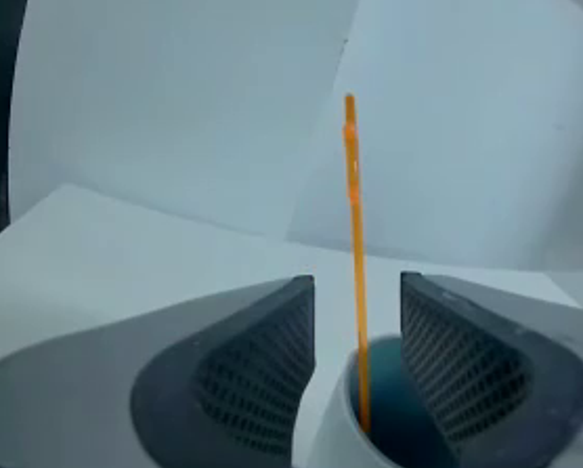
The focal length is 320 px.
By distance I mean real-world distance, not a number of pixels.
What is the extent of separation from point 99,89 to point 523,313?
1.395 ft

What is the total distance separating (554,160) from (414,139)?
0.387m

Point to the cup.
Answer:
(403,433)

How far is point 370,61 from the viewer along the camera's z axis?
46.6cm

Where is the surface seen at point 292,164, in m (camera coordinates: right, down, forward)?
(0.000, -0.081, 0.372)

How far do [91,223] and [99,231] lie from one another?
0.017 metres

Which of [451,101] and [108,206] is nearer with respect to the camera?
[108,206]

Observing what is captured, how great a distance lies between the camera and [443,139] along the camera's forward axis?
0.546 metres

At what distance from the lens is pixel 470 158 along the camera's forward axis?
56.8 centimetres

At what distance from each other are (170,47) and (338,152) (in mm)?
324

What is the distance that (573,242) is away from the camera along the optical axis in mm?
716

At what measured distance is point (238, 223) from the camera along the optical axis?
41.3 cm

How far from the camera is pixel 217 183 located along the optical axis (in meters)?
0.386

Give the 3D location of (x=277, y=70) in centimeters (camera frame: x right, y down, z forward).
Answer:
(-2.0, -17.5, 31.5)

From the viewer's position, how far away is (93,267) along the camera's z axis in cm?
29.2

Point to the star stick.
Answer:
(357, 223)

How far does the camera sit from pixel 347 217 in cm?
59.9

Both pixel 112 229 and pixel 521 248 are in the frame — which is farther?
pixel 521 248
